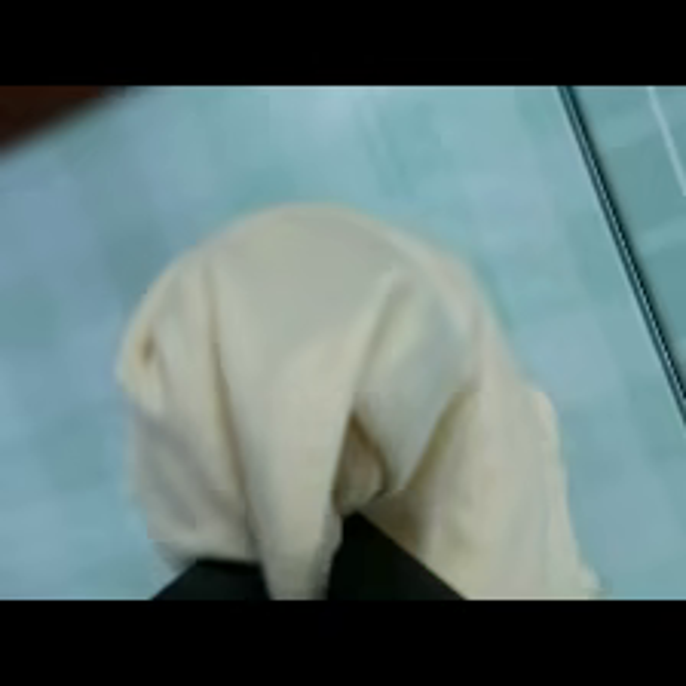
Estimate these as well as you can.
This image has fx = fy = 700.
### Give an estimate of the distance between the surface at (35, 442) and the surface at (592, 402).
~30.8 cm.

### What's the camera's distance to the surface at (525, 228)?
~36.7 cm.

### Distance from the surface at (663, 436) to the surface at (525, 228)?
~12.7 cm.

